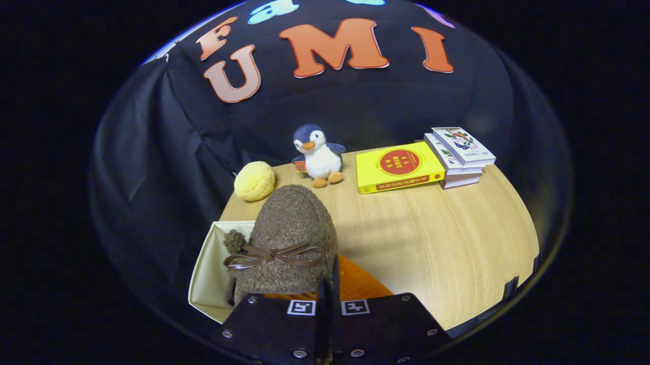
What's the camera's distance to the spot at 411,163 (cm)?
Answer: Close to 47.2 centimetres.
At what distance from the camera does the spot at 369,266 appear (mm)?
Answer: About 342 millimetres from the camera.
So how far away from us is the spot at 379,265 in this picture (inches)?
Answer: Depth: 13.3 inches.
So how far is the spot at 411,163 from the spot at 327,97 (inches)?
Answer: Close to 17.4 inches.
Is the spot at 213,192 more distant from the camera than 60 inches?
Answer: No
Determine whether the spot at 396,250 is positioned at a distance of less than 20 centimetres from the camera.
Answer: No
